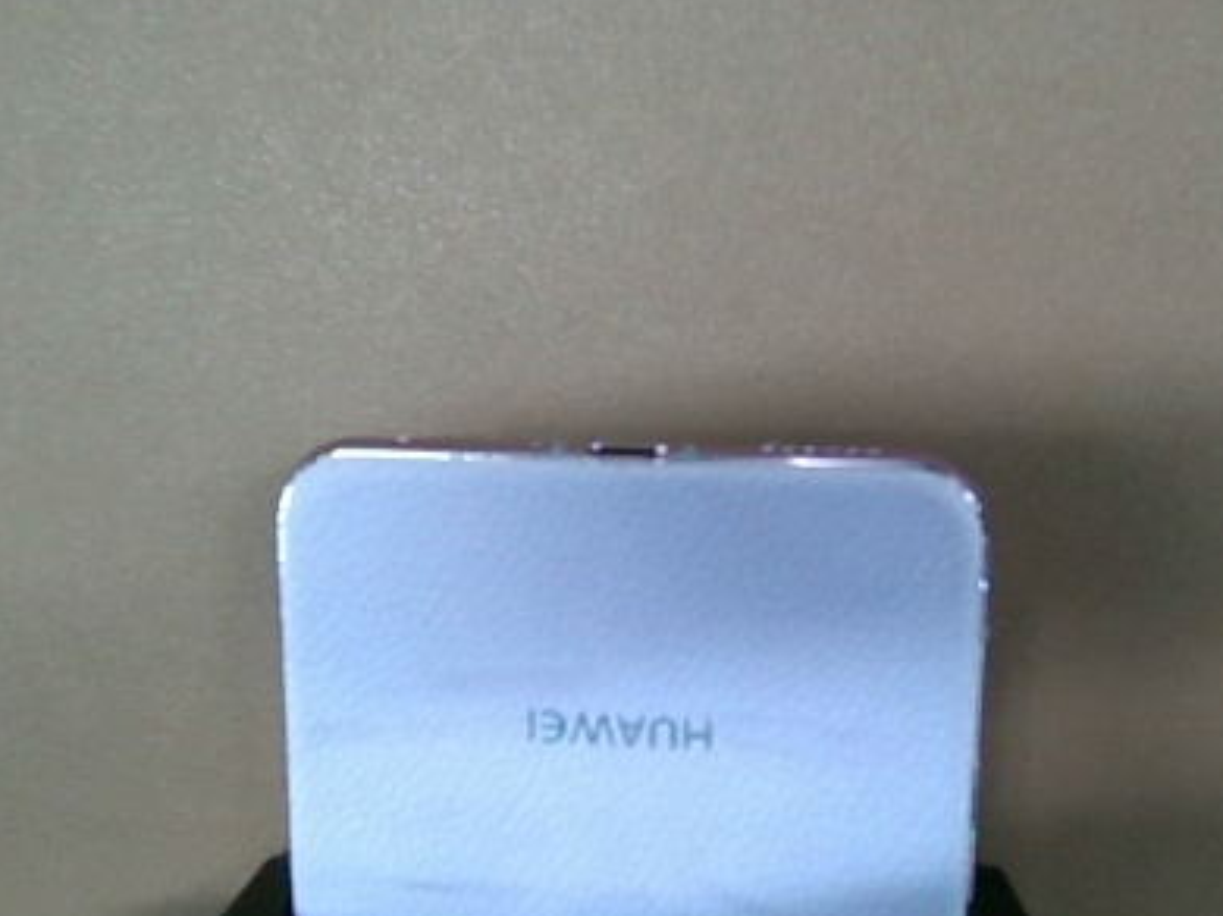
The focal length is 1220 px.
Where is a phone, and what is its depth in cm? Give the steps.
Location: (631, 704)
Opposite edges: (293, 817), (973, 832)
Apparent size = sqrt((973 - 293)^2 + (832 - 817)^2) = 680 px
Real size ≈ 7.3 cm
Distance = focal length * real size / apparent size = 1220 * 7.3 / 680 = 13.1 cm
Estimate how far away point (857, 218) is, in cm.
13.6
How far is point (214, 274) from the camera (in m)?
0.14
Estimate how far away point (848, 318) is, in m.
0.14
